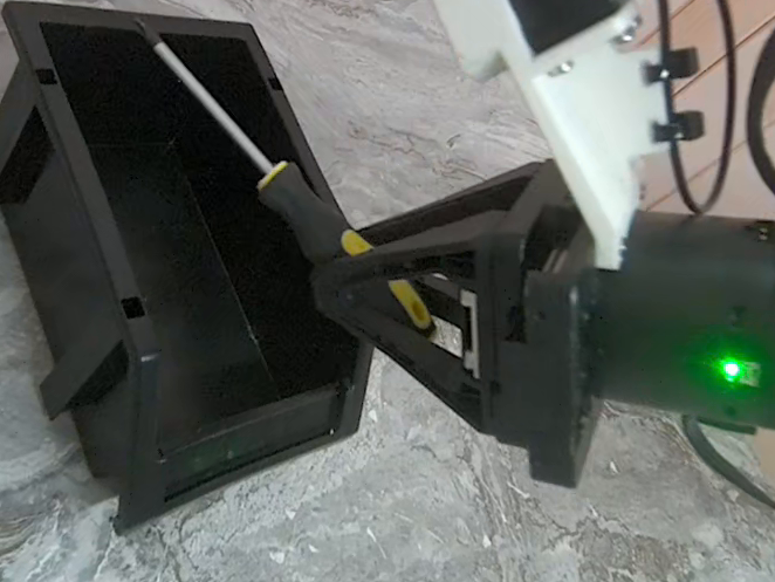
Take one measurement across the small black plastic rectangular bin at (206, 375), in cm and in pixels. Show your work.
Real size: about 18.2 cm
Edges: (91, 8), (242, 475)
Size in the image = sqrt((242 - 91)^2 + (475 - 8)^2) = 491 px
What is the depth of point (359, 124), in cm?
51.7
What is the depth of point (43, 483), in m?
0.290
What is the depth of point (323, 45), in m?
0.539
